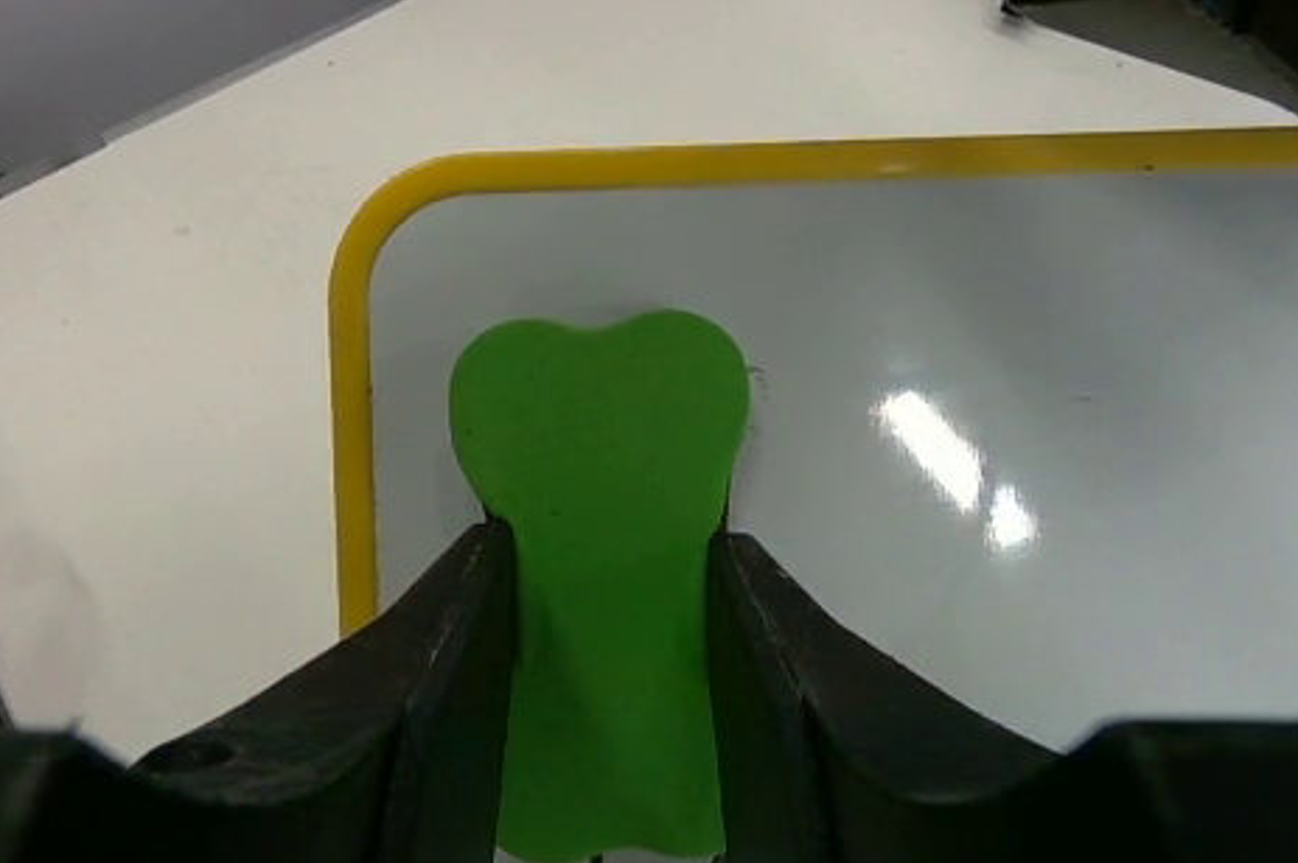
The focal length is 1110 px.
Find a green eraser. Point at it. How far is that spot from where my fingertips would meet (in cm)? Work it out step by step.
Where the fingertips would meet: at (592, 539), depth ≈ 14.9 cm
Green eraser: at (598, 438), depth ≈ 14.0 cm
Ahead = object depth − fingertip depth = 14.0 − 14.9 = -0.9 cm
Right of the fingertips ≈ 0.1 cm
Down from the fingertips ≈ -1.4 cm
Distance = √(ahead² + right² + down²) = √((-0.9)² + 0.1² + (-1.4)²) = 1.7 cm
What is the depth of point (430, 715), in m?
0.083
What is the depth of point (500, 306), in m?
0.158
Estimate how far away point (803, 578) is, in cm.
15.7
